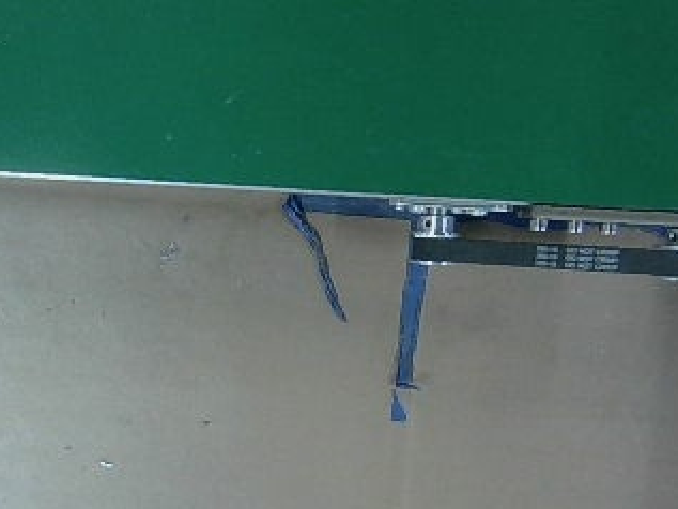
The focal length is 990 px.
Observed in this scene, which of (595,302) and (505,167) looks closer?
(505,167)

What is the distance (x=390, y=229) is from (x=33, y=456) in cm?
20.5

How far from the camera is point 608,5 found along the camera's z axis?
0.408m

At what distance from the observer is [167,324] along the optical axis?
472 millimetres

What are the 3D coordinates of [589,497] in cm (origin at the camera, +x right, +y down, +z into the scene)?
(12.0, 11.7, 48.5)

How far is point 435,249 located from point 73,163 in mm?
155

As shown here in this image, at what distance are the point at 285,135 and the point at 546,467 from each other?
210mm

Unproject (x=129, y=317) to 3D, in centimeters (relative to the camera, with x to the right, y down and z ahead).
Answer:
(-10.1, 3.0, 47.1)

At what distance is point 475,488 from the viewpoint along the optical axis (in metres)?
0.482

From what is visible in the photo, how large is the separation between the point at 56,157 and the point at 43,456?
6.27 inches

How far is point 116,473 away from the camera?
47.3 centimetres

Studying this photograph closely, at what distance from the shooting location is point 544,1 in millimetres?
407

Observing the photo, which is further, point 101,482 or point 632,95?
point 101,482

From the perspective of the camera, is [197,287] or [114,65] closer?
[114,65]

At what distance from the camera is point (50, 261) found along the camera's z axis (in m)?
0.468

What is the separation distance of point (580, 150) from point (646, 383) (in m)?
0.138

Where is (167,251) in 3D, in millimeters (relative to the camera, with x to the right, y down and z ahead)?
(-82, -2, 471)

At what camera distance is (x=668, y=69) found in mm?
410

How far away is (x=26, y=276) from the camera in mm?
468

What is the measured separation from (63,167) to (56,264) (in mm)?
86

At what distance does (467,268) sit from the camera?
1.568 ft
